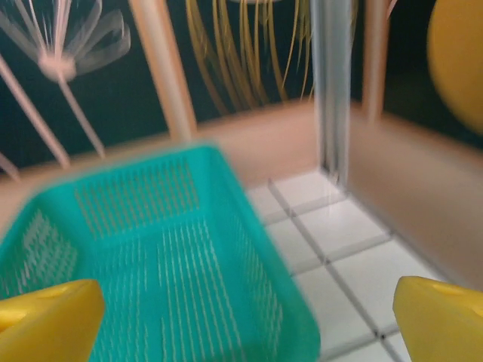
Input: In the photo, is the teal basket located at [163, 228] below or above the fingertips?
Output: above
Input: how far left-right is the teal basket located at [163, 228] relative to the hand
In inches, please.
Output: left 4.8
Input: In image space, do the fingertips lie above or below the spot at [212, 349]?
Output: above
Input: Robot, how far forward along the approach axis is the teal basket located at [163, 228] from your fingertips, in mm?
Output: 308
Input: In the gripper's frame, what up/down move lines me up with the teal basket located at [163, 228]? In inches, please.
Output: down 7.5
